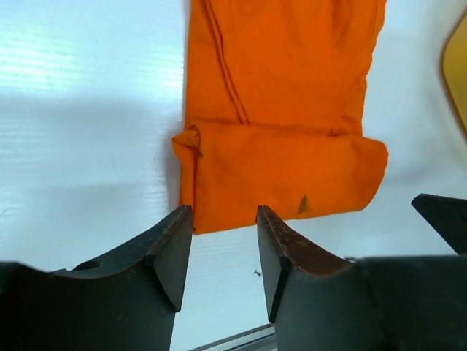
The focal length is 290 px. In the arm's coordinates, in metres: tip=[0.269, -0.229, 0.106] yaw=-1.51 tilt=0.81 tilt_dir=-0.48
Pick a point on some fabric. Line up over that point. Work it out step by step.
Fabric: at (271, 137)
Where the gripper would land: (172, 177)
Error right in the picture ≈ 0.081 m
Error up in the picture ≈ 0.030 m
Picture right, in the arm's axes = (cos(yaw), sin(yaw)) = (cos(-1.51), sin(-1.51)) = (0.061, -0.998)
Picture up, in the arm's axes = (-sin(yaw), cos(yaw)) = (0.998, 0.061)
Move = error right × picture right + error up × picture up = 0.081 × (0.061, -0.998) + 0.030 × (0.998, 0.061) = (0.035, -0.079) m
Target = tip + move = (0.269, -0.229) + (0.035, -0.079) = (0.304, -0.308) m
Distance to move = √(0.035² + (-0.079)²) = 0.086 m
Lined up before the move (within 0.02 m)? 0.086 ≥ 0.02, so no
